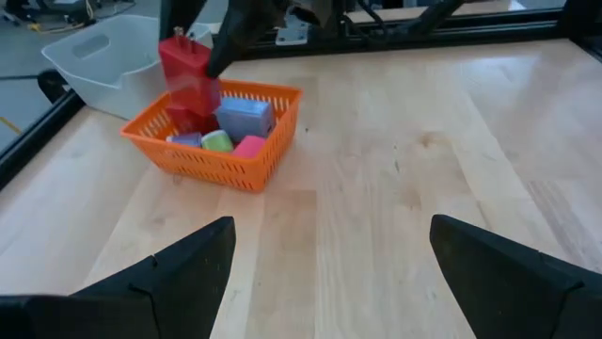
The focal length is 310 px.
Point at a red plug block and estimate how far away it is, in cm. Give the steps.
Location: (184, 55)
Edges: (180, 35), (201, 114)
Apparent size = √((201 − 180)² + (114 − 35)²) = 82 px
Physical size ≈ 7.0 cm
Distance from the camera = focal length × physical size / apparent size = 310 × 7.0 / 82 = 26.5 cm
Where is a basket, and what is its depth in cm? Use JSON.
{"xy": [218, 168], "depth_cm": 28.1}
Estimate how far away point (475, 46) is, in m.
0.46
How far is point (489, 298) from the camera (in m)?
0.08
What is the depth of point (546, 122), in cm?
32.4
